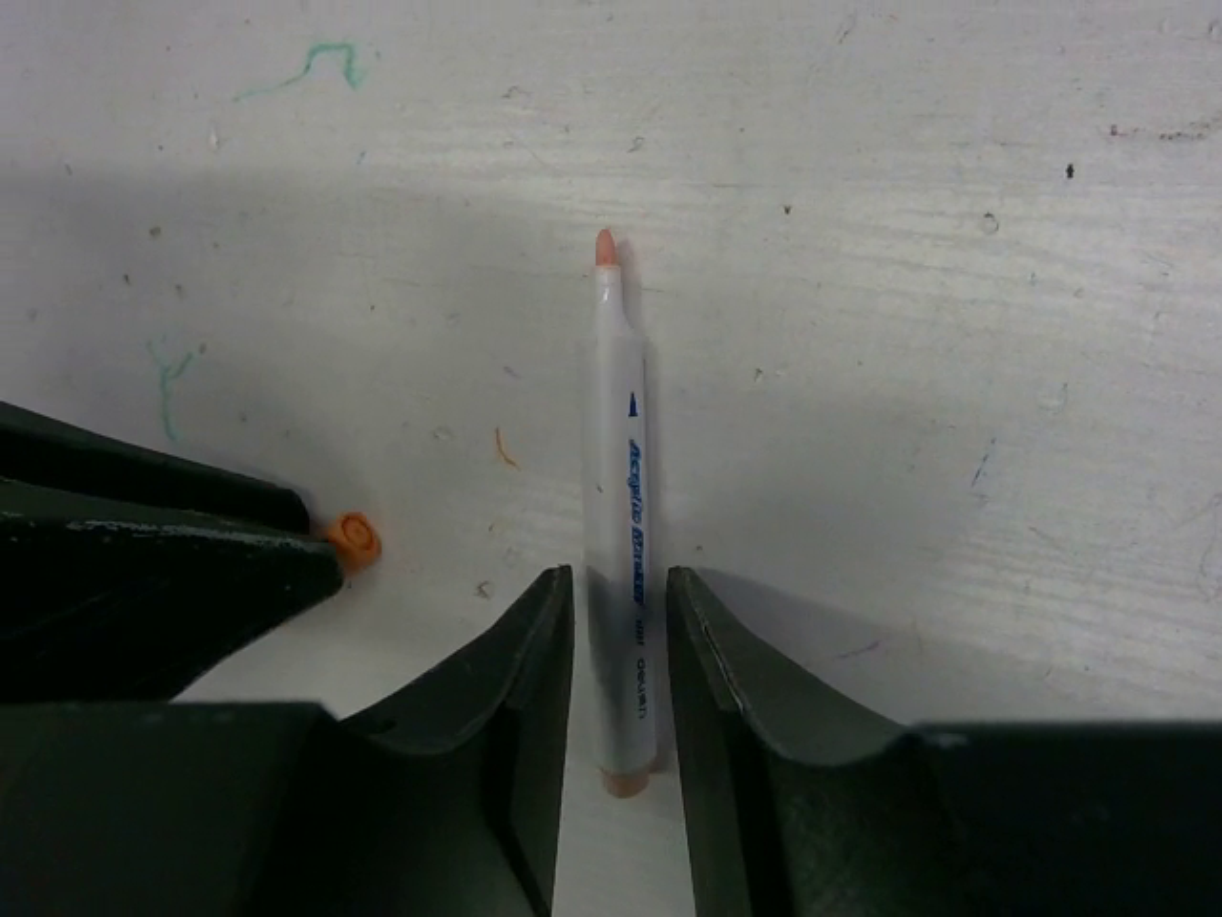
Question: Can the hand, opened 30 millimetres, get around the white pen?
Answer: Yes.

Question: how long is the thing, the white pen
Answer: Around 115 millimetres.

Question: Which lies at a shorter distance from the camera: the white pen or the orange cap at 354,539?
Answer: The white pen.

